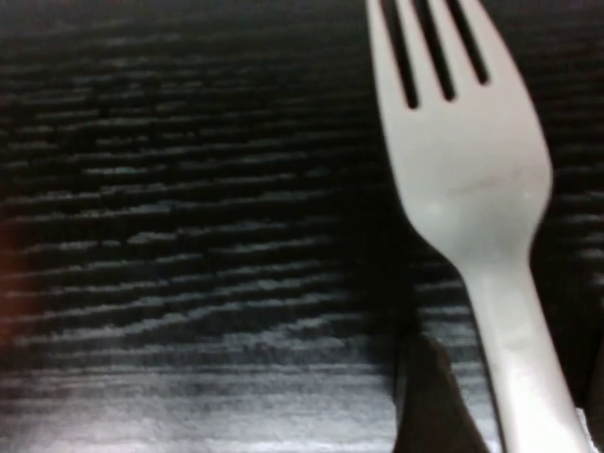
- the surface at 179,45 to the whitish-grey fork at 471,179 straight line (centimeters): 7.0
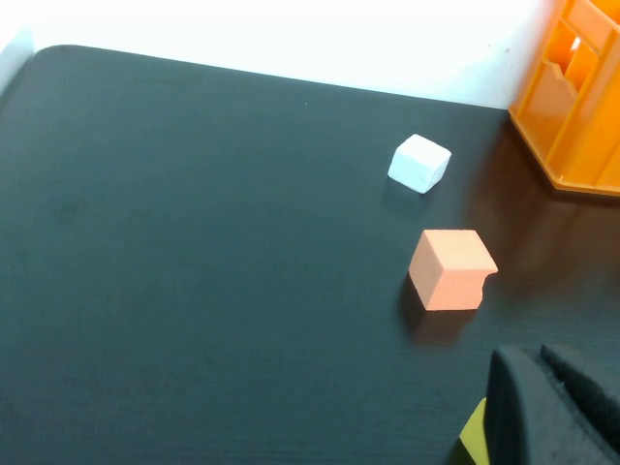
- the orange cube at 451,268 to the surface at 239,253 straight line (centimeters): 13.7
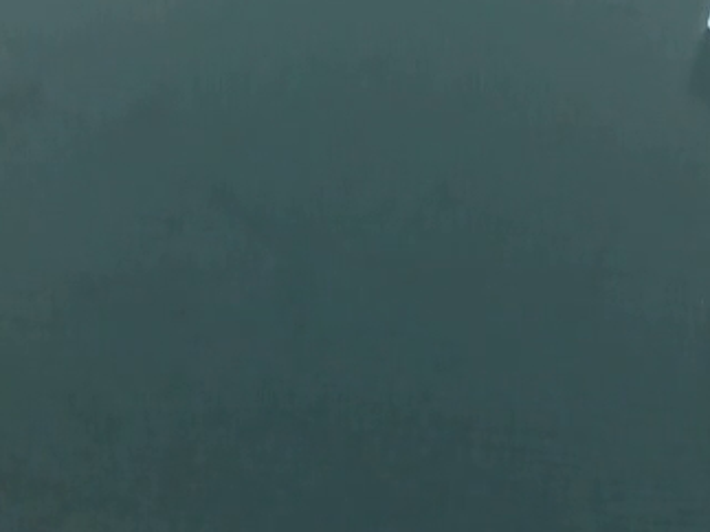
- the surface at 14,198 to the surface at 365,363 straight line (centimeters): 11.2
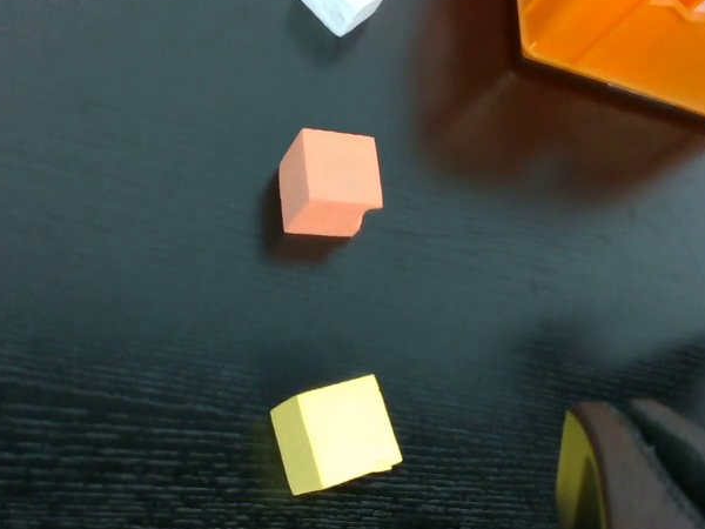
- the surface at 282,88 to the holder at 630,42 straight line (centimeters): 22.2
